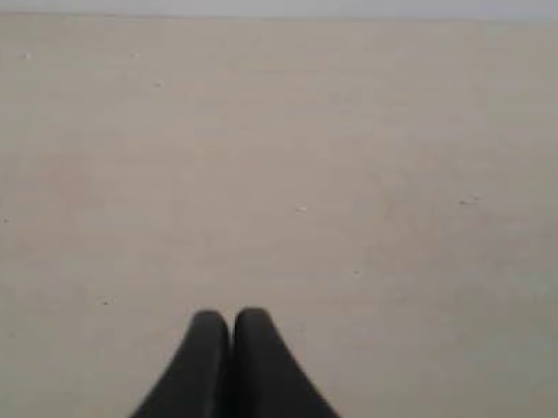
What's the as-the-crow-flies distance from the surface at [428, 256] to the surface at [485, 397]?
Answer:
3.9 inches.
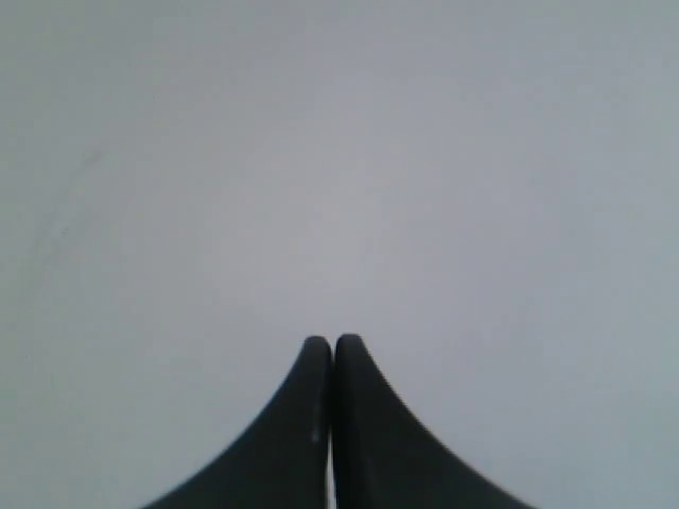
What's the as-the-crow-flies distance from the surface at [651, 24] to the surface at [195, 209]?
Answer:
14.1 inches.
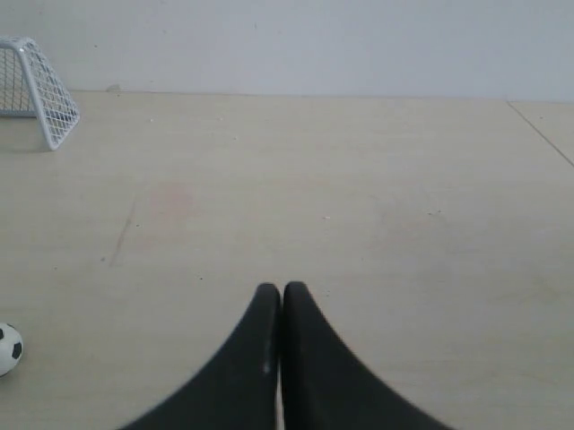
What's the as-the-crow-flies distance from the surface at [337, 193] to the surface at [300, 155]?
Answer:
3.4 inches.
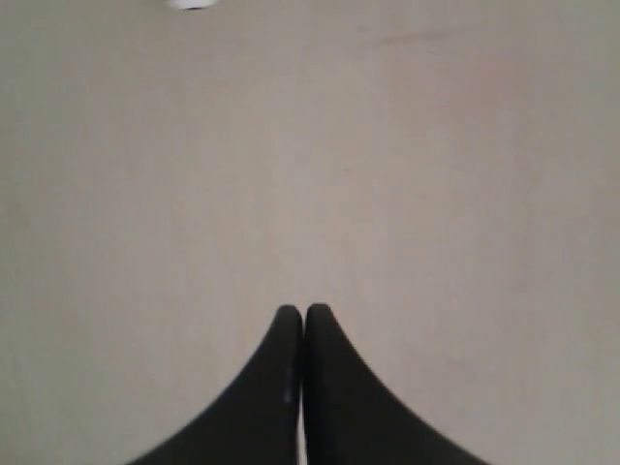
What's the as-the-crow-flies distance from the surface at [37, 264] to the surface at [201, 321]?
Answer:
4.1 inches.
